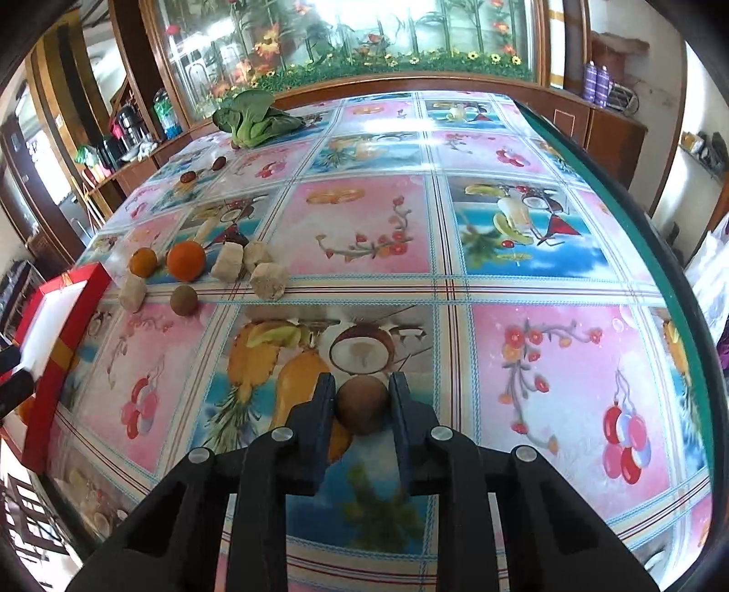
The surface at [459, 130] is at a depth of 31.1 centimetres.
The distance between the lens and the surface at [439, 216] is 19.7 centimetres.
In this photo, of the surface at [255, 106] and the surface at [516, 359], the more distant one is the surface at [255, 106].
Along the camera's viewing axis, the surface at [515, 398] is 11.2 centimetres out.
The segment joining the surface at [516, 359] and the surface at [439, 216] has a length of 12.1 centimetres.
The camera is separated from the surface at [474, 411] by 11.3 centimetres.
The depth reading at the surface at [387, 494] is 9.6 centimetres.
